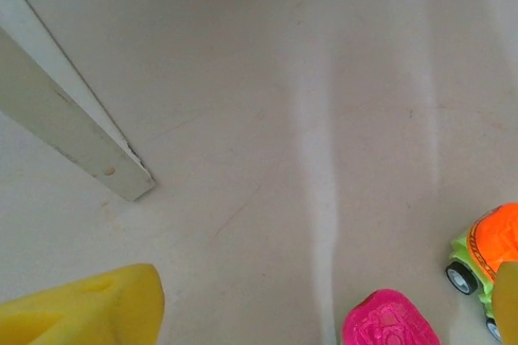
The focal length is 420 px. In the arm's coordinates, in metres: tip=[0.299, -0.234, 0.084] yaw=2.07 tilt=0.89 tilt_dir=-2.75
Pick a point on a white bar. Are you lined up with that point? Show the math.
White bar: pixel (55, 103)
Where the gripper would land if lowered vertically: (303, 300)
Offset right in the image ≈ -0.064 m
Offset up in the image ≈ 0.038 m
Image right, in the arm's axes = (cos(yaw), sin(yaw)) = (cos(2.07), sin(2.07)) = (-0.479, 0.878)
Image up, in the arm's axes = (-sin(yaw), cos(yaw)) = (-0.878, -0.479)
Move = offset right × image right + offset up × image up = -0.064 × (-0.479, 0.878) + 0.038 × (-0.878, -0.479) = (-0.003, -0.074) m
New position = tip + move = (0.299, -0.234) + (-0.003, -0.074) = (0.296, -0.308) m
Distance to move = √((-0.003)² + (-0.074)²) = 0.074 m
Lined up (within 0.02 m)? 0.074 ≥ 0.02, so no
